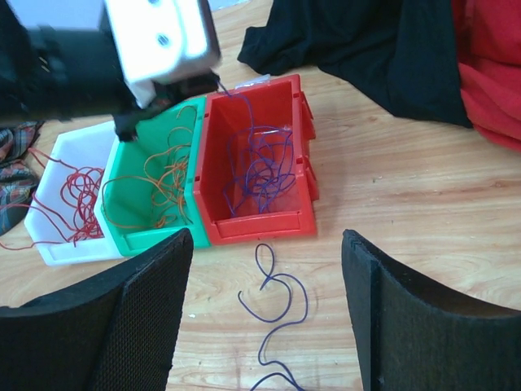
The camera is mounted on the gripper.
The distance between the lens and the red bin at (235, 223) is 0.37 m.
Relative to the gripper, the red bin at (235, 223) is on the left.
